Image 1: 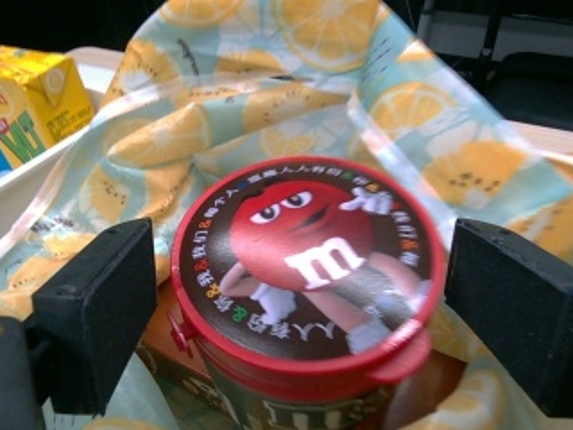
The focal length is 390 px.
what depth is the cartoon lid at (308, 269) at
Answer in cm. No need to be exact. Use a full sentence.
The photo places the cartoon lid at (308, 269) at a depth of 9 centimeters.
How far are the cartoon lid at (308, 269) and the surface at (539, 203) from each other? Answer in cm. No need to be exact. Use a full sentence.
A string stretched from the cartoon lid at (308, 269) to the surface at (539, 203) would measure 8 centimeters.
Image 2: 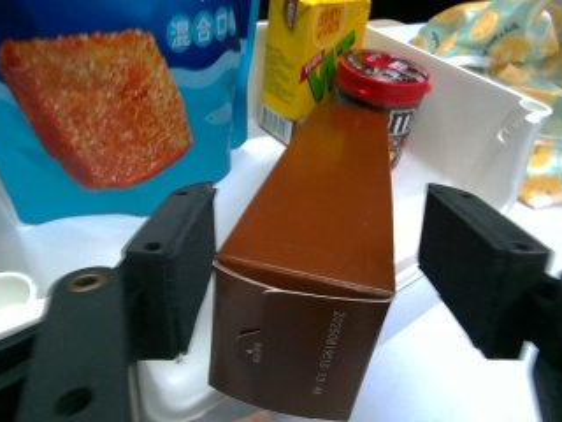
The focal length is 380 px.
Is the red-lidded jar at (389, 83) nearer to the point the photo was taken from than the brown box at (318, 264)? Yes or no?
no
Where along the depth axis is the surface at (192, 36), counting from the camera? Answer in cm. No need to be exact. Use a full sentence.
From the lens, the surface at (192, 36) is about 20 centimeters away.
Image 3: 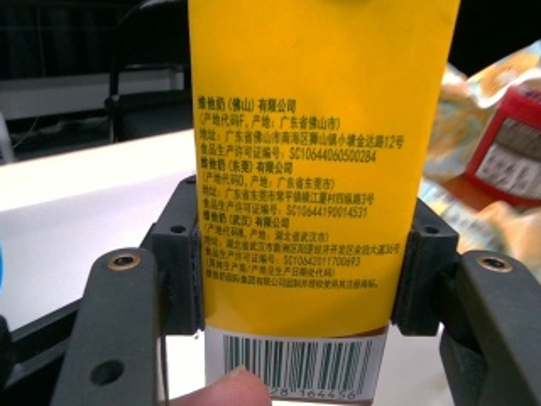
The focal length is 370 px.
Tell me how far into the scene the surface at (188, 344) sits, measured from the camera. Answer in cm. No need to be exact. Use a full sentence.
Measured from the camera, the surface at (188, 344) is 21 centimeters away.
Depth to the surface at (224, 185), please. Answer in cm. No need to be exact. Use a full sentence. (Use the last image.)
The surface at (224, 185) is at a depth of 7 centimeters.
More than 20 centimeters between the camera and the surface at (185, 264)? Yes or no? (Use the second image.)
no
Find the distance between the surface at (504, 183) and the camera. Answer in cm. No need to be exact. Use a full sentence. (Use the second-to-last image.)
The distance between the camera and the surface at (504, 183) comes out to 24 centimeters.
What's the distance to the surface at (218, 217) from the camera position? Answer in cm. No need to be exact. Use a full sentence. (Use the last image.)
The distance from the camera to the surface at (218, 217) is 8 centimeters.
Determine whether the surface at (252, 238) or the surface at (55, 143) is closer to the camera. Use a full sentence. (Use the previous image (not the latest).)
Of the two, the surface at (252, 238) and the surface at (55, 143), the one nearest the camera is the surface at (252, 238).
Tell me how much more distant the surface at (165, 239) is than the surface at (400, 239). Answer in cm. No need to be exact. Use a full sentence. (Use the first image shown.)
The surface at (165, 239) is farther from the camera than the surface at (400, 239) by 7 centimeters.
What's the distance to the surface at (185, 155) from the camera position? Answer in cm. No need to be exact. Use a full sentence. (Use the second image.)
Judging by eye, the surface at (185, 155) is 23 centimeters from the camera.
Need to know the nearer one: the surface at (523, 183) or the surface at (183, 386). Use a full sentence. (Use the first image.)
In the comparison between the surface at (523, 183) and the surface at (183, 386), the closer to the camera is the surface at (523, 183).
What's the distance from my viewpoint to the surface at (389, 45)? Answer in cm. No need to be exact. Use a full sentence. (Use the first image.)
The surface at (389, 45) lies at roughly 15 centimeters from the camera.
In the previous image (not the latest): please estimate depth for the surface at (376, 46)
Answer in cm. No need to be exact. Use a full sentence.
The photo places the surface at (376, 46) at a depth of 32 centimeters.
